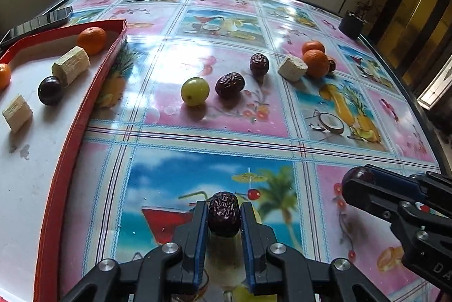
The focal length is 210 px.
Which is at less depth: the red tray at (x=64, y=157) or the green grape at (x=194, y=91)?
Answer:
The red tray, by the look of it.
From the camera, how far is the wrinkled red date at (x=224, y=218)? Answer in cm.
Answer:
It's 11 centimeters away.
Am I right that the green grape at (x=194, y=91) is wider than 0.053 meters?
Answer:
No
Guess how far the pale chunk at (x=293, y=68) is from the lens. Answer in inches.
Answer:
Somewhere near 8 inches.
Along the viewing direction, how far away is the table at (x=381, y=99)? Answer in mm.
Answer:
The camera is 265 millimeters from the table at (x=381, y=99).
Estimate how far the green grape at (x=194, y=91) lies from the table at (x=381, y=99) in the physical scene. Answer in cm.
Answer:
The distance is about 30 centimeters.
